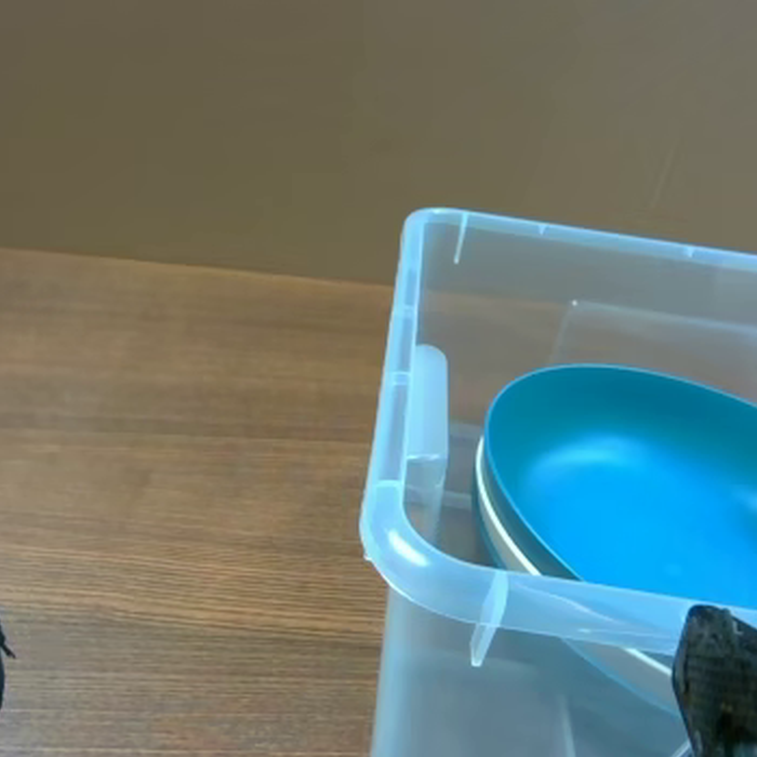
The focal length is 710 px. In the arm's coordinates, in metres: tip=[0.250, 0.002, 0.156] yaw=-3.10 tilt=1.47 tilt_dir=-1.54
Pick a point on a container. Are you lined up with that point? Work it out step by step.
Container: at (526, 295)
Where the gripper would land, going straight down: below the picture
Error right in the picture ≈ 0.108 m
Error up in the picture ≈ 0.293 m
Picture right, in the arm's axes = (cos(yaw), sin(yaw)) = (cos(-3.10), sin(-3.10)) = (-0.999, -0.042)
Picture up, in the arm's axes = (-sin(yaw), cos(yaw)) = (0.042, -0.999)
Move = error right * picture right + error up * picture up = 0.108 * (-0.999, -0.042) + 0.293 * (0.042, -0.999) = (-0.096, -0.297) m
Target = tip + move = (0.250, 0.002) + (-0.096, -0.297) = (0.154, -0.295) m
Length of the move = sqrt((-0.096)^2 + (-0.297)^2) = 0.312 m
Lined up (within 0.02 m)? 0.312 >= 0.02, so no
